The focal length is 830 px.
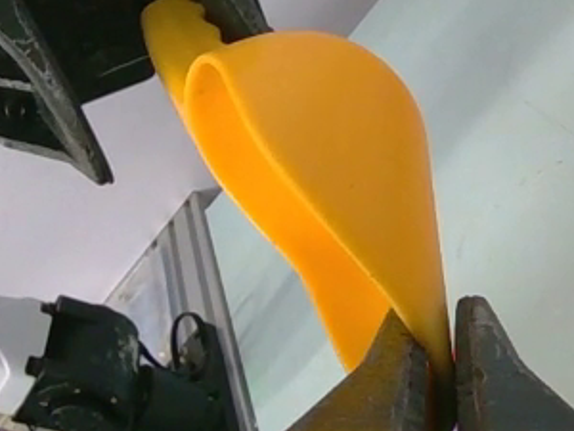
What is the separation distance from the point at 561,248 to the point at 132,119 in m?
0.521

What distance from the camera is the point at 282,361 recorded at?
0.632 metres

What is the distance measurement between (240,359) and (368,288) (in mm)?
546

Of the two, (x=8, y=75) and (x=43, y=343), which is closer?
(x=8, y=75)

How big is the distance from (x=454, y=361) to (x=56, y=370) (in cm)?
50.2

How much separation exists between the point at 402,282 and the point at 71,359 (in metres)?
0.485

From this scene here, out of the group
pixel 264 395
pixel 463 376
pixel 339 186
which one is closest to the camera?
pixel 463 376

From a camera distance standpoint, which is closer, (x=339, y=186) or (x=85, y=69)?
(x=339, y=186)

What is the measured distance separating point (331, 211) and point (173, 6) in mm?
175

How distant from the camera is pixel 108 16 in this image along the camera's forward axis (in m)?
0.306

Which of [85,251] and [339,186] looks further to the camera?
[85,251]

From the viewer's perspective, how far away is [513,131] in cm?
53.7

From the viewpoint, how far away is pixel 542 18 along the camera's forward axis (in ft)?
1.862

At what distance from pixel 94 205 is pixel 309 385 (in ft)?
1.324

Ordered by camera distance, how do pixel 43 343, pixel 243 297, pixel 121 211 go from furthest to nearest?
1. pixel 121 211
2. pixel 243 297
3. pixel 43 343

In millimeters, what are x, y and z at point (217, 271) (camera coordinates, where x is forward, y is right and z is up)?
(790, -60, -51)

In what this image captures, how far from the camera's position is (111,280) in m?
0.967

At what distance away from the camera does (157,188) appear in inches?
35.79

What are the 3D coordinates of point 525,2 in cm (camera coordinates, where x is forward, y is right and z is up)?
(59.3, 17.7, 15.9)

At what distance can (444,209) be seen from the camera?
558 millimetres

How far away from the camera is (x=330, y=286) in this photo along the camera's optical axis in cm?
16.9

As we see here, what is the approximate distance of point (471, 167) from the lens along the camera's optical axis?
0.555 m

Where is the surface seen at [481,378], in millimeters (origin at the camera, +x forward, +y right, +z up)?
(99, 24, -20)
